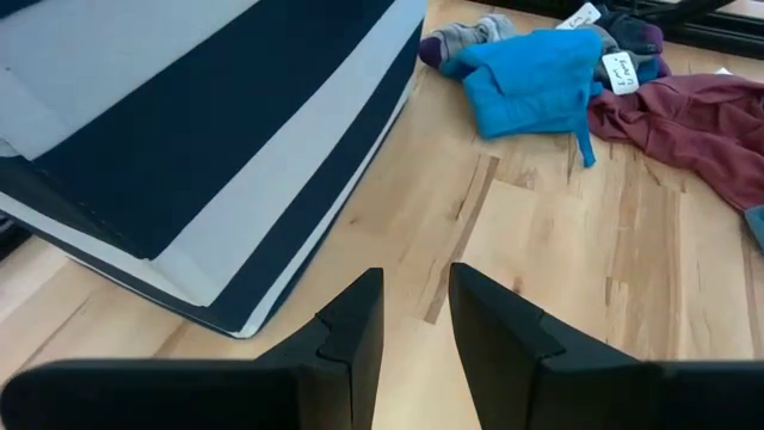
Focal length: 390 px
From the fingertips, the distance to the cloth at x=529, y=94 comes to 36 centimeters.
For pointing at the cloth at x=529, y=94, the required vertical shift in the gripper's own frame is up.
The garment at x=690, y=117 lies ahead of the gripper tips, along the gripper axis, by 31 centimeters.
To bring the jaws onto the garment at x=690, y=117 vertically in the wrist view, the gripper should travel 2 centimeters up.
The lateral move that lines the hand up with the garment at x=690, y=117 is 30 centimeters right.
